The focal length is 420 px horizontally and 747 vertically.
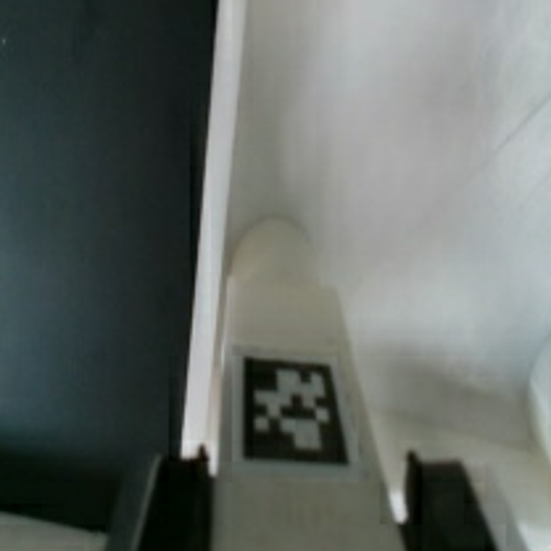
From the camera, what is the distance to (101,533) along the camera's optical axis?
0.17 metres

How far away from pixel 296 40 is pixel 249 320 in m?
0.06

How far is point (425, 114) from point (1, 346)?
0.15 metres

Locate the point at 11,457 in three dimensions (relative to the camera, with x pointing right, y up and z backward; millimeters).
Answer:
(-100, -39, -159)

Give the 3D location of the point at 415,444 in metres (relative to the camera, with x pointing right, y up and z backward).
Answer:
(0.053, -0.036, -0.159)

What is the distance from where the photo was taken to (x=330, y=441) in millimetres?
72

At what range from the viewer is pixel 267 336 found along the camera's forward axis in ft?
0.29

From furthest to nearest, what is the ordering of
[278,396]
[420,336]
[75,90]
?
[420,336], [75,90], [278,396]

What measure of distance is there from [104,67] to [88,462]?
0.09 meters

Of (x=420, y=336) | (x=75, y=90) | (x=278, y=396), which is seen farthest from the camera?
(x=420, y=336)

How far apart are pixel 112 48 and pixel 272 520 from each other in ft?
0.33

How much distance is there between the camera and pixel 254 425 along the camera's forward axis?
0.239 ft

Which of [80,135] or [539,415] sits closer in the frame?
[80,135]

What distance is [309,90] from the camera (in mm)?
132

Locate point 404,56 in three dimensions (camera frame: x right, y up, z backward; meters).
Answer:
(0.041, 0.039, -0.131)

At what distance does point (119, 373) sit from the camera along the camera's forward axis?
0.15 meters

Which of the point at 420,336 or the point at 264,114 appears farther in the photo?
the point at 420,336

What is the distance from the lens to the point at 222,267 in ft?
0.47

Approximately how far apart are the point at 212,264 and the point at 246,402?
7.2 centimetres

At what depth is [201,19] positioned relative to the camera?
0.13 metres

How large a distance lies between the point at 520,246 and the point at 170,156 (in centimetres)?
12.3

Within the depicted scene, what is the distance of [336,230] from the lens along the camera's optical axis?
0.470ft

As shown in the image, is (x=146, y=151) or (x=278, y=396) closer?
(x=278, y=396)
